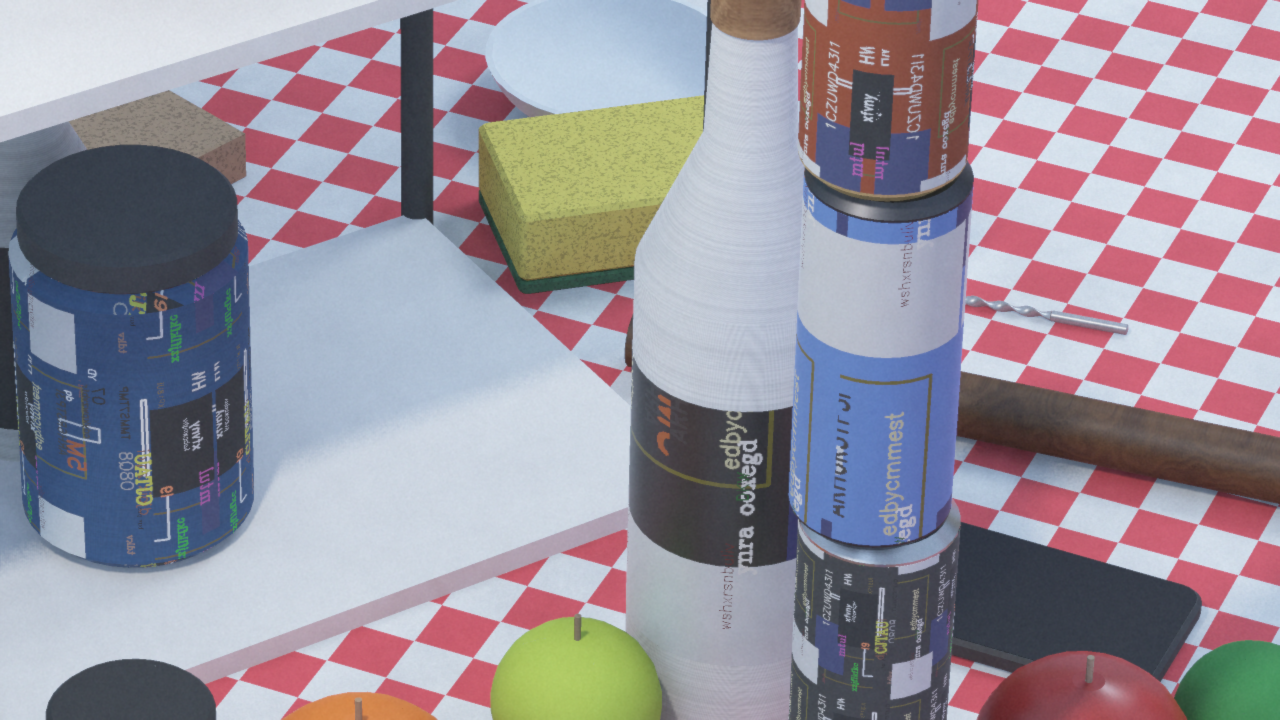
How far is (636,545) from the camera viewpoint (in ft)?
6.11

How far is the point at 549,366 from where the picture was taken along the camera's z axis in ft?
6.77

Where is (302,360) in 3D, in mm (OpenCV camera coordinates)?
(-132, 0, 2064)

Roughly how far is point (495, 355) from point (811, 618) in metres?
0.37

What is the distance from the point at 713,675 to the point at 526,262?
29.7cm

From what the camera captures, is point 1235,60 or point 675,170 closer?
point 675,170

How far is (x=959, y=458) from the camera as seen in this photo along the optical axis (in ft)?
6.68

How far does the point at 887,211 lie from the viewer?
5.343 ft

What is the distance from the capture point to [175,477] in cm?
192.6

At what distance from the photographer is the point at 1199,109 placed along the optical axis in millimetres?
2248

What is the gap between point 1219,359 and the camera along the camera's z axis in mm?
2095

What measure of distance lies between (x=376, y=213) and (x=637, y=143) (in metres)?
0.11

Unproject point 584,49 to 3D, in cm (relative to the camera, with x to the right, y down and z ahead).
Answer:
(-2.4, -13.3, 226.1)

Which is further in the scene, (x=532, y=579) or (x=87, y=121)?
(x=87, y=121)

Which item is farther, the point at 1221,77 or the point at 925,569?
the point at 1221,77

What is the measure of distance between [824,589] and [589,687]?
144 millimetres

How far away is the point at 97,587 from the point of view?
6.371ft
